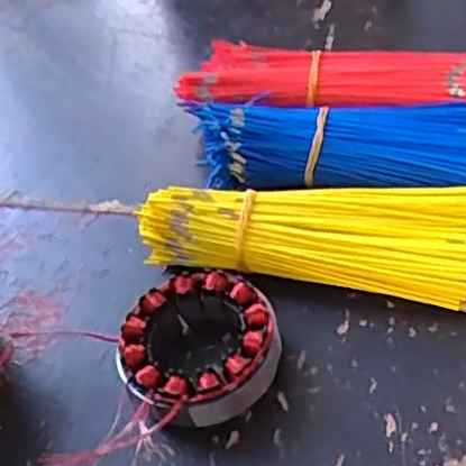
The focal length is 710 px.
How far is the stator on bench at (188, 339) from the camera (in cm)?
41.0
